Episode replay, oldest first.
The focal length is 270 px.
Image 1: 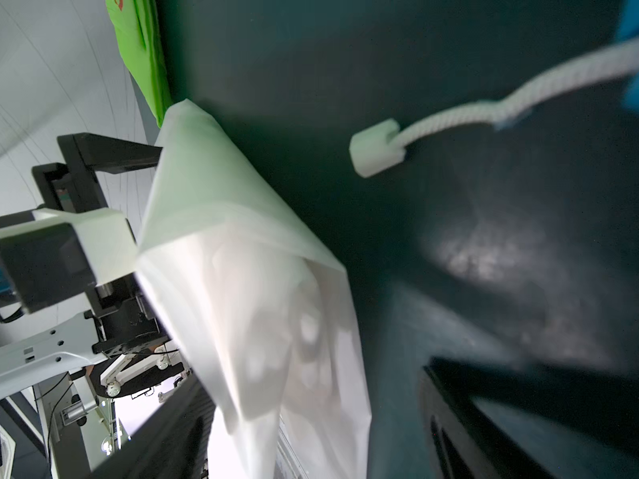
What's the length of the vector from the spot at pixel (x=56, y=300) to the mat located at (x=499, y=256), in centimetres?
17.5 centimetres

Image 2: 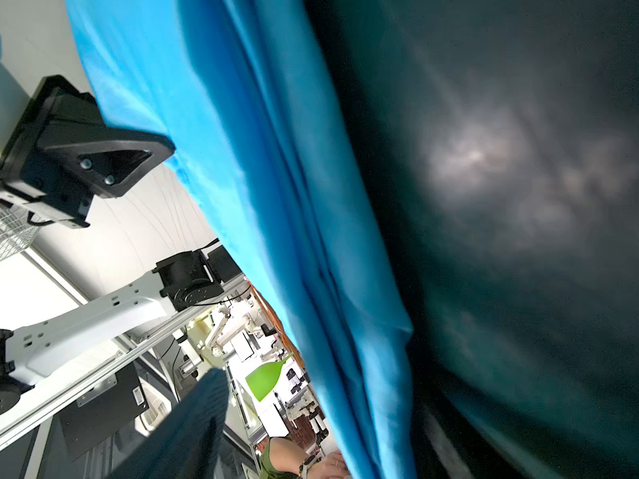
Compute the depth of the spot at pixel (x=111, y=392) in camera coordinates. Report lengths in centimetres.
89.8 centimetres

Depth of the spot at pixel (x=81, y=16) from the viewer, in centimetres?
14.1 centimetres

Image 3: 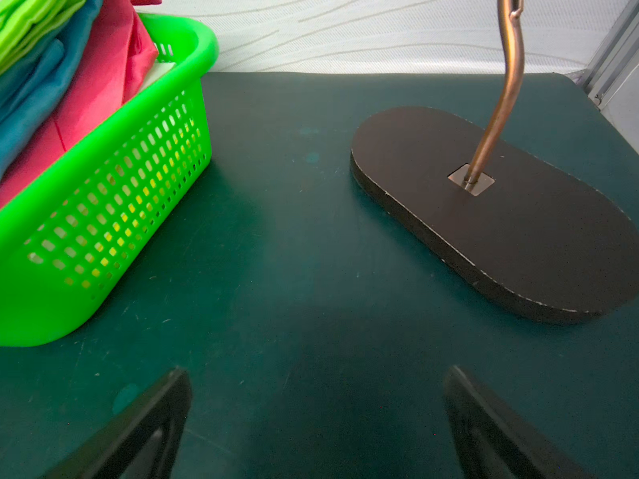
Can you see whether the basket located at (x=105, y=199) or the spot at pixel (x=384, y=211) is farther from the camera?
The spot at pixel (x=384, y=211)

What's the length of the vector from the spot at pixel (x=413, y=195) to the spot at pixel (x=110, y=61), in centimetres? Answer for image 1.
66.3 centimetres

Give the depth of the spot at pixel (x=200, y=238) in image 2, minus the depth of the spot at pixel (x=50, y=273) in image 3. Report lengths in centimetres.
64.0 centimetres

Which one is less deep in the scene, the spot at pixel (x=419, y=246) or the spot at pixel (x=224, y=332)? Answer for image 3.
The spot at pixel (x=224, y=332)

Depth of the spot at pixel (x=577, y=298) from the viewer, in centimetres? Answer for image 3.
16.7 centimetres

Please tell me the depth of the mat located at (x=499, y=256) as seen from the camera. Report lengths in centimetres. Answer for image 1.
7.1 centimetres

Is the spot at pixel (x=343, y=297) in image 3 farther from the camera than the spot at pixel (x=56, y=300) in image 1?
Yep

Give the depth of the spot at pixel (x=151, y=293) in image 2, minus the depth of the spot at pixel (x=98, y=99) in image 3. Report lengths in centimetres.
21.4 centimetres

